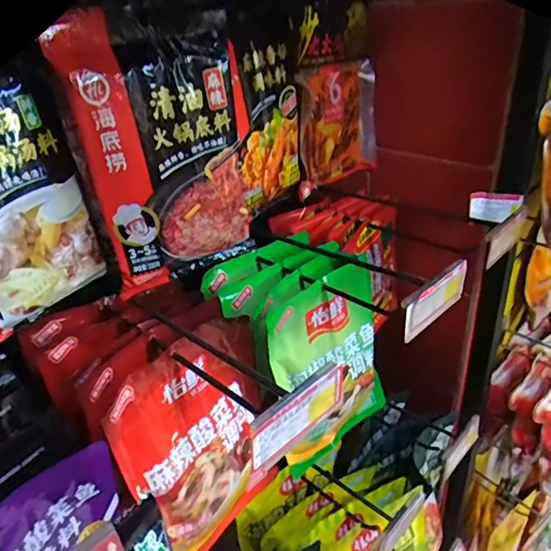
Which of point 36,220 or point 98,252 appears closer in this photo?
point 36,220

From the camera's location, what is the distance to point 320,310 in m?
0.564

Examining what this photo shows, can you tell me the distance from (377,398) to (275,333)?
257 mm

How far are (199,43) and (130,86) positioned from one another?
0.242 feet

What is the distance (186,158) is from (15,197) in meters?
0.142

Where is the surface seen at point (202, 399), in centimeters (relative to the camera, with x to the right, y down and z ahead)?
(-7.3, 12.4, 48.7)

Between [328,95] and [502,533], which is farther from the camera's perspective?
[502,533]

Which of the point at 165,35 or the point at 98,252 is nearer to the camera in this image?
the point at 165,35

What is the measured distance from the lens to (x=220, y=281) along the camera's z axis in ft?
1.939

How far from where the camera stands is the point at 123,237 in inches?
17.02

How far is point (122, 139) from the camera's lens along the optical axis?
1.296ft

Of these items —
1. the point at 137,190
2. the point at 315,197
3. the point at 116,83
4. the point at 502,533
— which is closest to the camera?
the point at 116,83

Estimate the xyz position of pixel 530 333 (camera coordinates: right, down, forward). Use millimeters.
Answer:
(490, 112, 933)

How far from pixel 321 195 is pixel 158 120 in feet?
1.098

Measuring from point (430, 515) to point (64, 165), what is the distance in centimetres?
78.4

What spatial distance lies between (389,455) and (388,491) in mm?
107

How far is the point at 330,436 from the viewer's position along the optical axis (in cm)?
64.7

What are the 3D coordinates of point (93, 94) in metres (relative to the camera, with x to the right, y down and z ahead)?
(-0.139, -0.138, 0.371)

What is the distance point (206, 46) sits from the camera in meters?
0.414

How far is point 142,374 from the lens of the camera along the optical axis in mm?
437

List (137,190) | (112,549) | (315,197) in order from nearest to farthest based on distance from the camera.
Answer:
(112,549), (137,190), (315,197)

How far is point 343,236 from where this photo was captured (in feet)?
2.262

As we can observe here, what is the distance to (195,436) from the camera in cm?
48.6
